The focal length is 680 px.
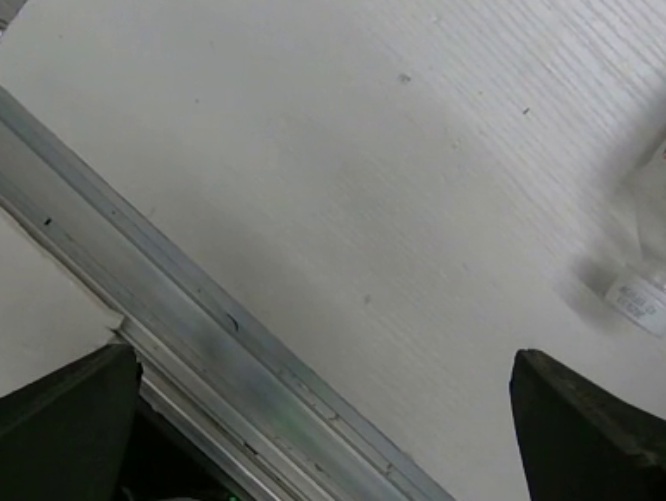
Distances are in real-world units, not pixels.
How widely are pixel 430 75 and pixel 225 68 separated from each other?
0.10 m

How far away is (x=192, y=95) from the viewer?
325mm

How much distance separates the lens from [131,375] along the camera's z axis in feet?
0.50

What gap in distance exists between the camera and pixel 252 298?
13.38 inches

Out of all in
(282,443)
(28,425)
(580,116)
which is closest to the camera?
(28,425)

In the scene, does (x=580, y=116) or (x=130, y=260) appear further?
(x=130, y=260)

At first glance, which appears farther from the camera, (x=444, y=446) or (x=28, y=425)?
(x=444, y=446)

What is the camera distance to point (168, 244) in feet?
1.14

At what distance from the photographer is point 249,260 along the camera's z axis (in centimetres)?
33.6

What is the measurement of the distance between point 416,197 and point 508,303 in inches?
2.66

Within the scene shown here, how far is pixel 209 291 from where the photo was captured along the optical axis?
1.142 ft

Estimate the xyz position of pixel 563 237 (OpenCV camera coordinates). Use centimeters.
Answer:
(10.8, -0.6, 31.7)

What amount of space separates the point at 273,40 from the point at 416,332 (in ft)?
0.50

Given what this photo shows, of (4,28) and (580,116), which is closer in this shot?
(580,116)

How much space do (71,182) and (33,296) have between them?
2.42 inches

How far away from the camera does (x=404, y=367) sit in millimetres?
337

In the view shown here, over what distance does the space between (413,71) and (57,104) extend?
17.1 cm

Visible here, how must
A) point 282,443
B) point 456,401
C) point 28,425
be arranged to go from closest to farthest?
point 28,425
point 456,401
point 282,443

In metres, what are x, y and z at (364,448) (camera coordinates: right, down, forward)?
(0.017, 0.105, 0.354)

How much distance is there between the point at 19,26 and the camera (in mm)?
327

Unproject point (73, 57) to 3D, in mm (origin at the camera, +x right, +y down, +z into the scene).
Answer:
(-123, -91, 327)

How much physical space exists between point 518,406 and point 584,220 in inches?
7.73

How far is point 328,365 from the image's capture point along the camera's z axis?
341 millimetres
